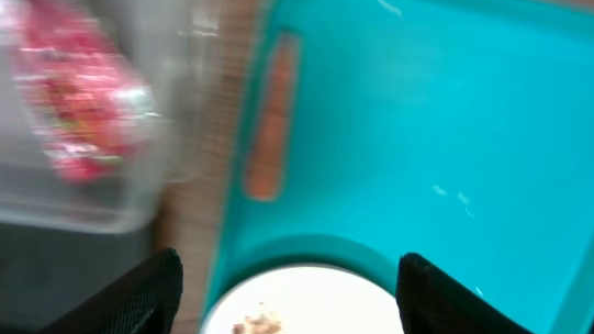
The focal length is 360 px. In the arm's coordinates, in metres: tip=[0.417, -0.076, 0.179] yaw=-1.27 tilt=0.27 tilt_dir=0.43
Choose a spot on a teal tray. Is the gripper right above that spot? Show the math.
Teal tray: at (463, 156)
Spot straight below the gripper: (298, 139)
Offset right in the image ≈ 0.128 m
Offset up in the image ≈ -0.010 m
Image right, in the arm's axes = (cos(yaw), sin(yaw)) = (cos(-1.27), sin(-1.27)) = (0.296, -0.955)
Image up, in the arm's axes = (-sin(yaw), cos(yaw)) = (0.955, 0.296)
Move = offset right × image right + offset up × image up = 0.128 × (0.296, -0.955) + (-0.010) × (0.955, 0.296) = (0.028, -0.125) m
New position = tip + move = (0.417, -0.076) + (0.028, -0.125) = (0.445, -0.201) m
Length of the move = √(0.028² + (-0.125)²) = 0.128 m
Lined up (within 0.02 m)? 0.128 ≥ 0.02, so no
